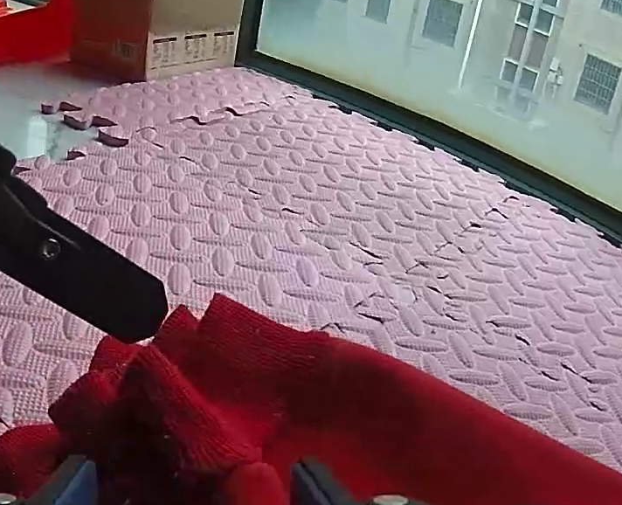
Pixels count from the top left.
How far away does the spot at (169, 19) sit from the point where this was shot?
About 71.6 cm.
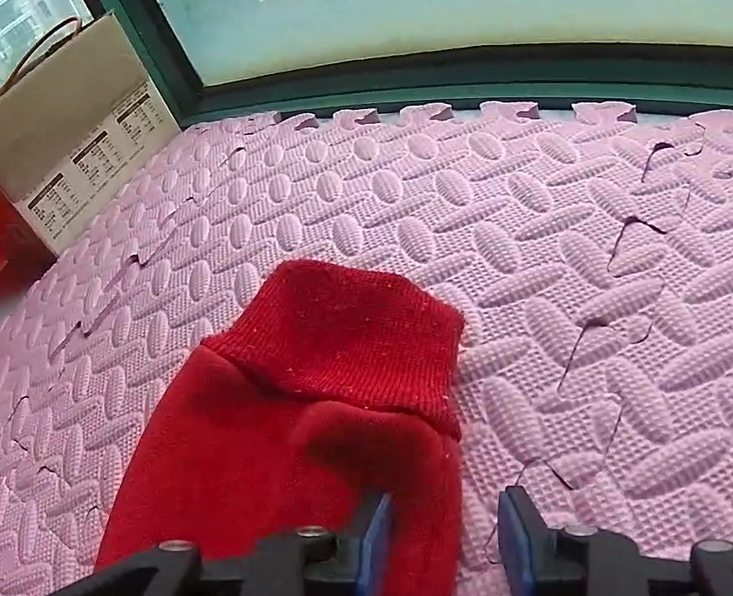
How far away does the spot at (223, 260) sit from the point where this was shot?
About 32.2 cm.
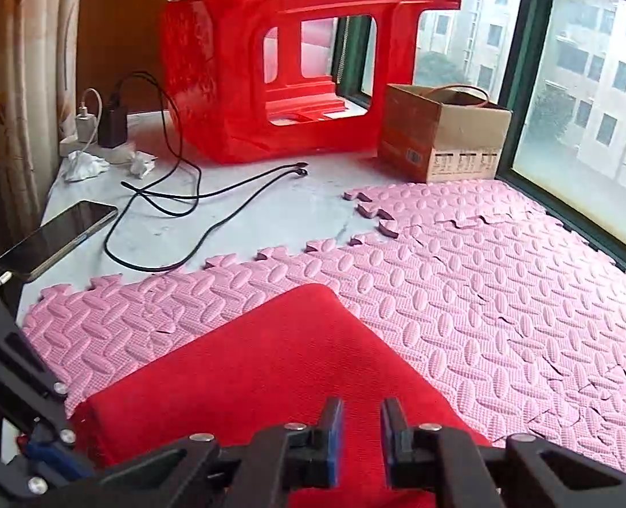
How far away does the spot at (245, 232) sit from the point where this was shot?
About 49.0 cm.
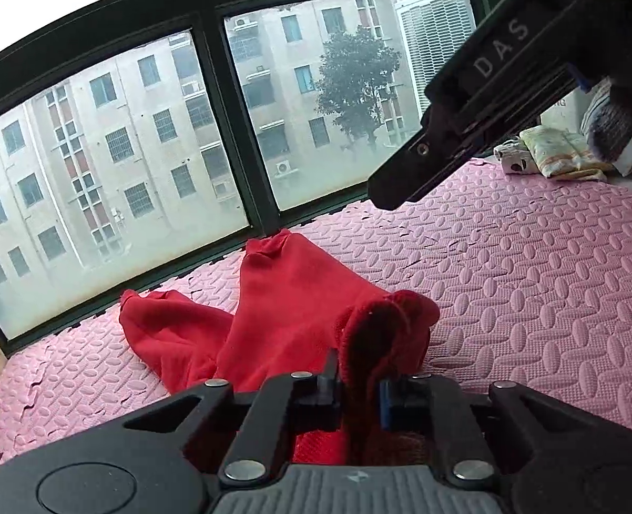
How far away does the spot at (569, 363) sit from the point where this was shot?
About 23.0 cm.
